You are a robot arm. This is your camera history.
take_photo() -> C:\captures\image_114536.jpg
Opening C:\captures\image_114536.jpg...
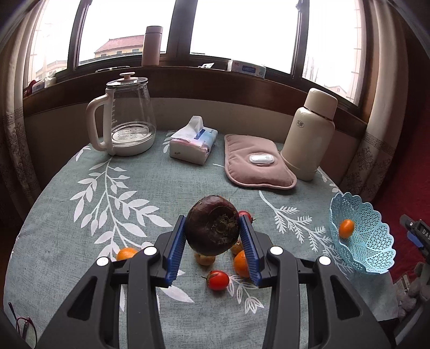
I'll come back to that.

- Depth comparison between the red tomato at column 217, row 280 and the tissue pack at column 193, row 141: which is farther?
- the tissue pack
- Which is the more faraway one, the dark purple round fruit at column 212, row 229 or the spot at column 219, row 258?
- the spot at column 219, row 258
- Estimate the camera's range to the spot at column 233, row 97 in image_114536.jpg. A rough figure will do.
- 53 cm
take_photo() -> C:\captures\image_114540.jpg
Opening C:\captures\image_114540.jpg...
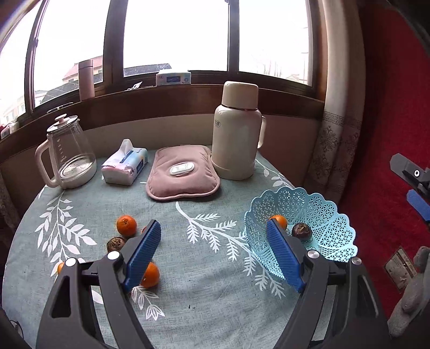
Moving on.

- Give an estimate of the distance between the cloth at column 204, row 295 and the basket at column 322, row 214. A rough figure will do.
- 28 cm
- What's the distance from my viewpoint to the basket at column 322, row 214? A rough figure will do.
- 29 cm
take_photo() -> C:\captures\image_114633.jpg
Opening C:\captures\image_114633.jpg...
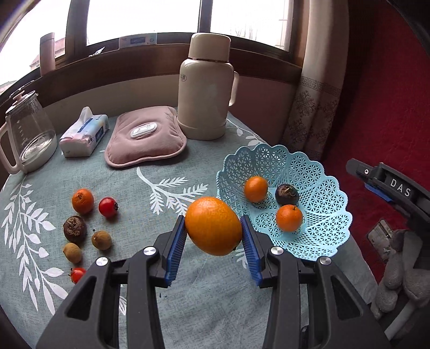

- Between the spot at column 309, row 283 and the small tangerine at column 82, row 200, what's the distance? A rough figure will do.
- 27 cm
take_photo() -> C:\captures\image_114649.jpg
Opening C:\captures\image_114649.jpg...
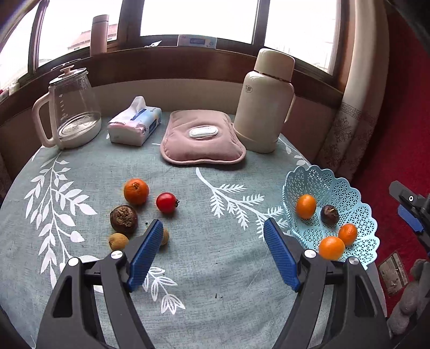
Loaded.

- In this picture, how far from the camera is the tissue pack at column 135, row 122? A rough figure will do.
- 32 cm
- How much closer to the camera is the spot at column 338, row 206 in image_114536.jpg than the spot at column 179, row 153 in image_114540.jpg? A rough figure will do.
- 15 cm
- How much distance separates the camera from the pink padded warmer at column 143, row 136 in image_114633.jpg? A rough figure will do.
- 30 cm
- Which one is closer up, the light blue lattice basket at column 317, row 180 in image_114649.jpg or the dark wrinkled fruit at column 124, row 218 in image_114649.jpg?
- the dark wrinkled fruit
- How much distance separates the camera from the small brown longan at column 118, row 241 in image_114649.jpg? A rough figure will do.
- 16 cm
